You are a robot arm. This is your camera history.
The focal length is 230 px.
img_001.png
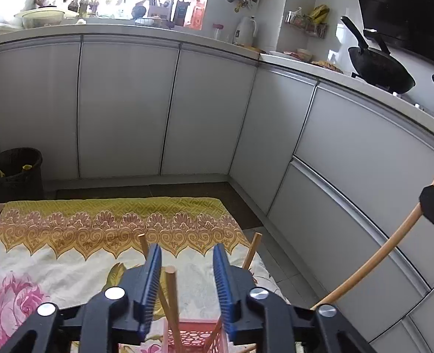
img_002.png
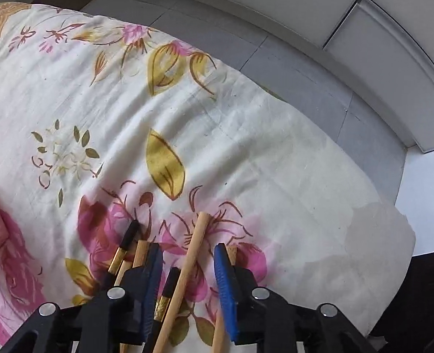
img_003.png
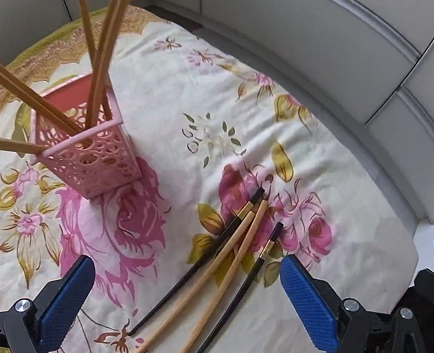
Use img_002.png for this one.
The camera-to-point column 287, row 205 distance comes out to six inches.
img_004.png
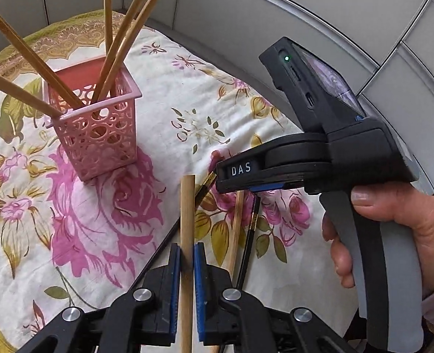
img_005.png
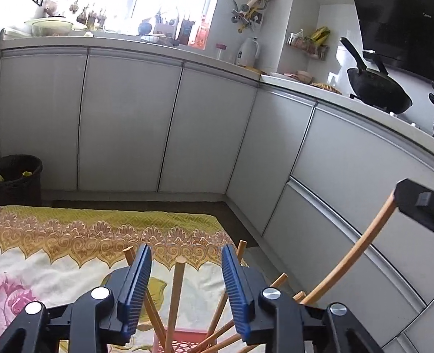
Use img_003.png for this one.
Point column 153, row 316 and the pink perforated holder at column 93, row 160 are six inches apart.
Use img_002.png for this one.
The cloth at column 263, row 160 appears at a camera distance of six inches.
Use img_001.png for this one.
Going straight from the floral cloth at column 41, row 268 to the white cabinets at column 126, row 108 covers twenty-nine inches.
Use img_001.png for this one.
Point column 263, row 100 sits forty-one inches from the camera.
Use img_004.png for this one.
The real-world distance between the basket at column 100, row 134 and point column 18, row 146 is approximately six inches.
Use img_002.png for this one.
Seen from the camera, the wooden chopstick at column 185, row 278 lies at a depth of five inches.
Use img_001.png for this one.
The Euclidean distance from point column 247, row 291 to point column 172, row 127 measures forty inches.
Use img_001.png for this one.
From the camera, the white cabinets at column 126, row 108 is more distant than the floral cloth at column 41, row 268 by twenty-three inches.
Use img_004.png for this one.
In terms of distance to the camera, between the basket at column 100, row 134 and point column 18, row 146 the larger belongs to point column 18, row 146.
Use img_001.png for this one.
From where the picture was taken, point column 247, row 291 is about three inches away.
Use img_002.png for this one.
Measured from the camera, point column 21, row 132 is six inches away.
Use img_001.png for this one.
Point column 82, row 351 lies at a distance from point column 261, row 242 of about forty-one inches.
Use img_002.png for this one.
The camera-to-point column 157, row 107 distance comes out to six inches.
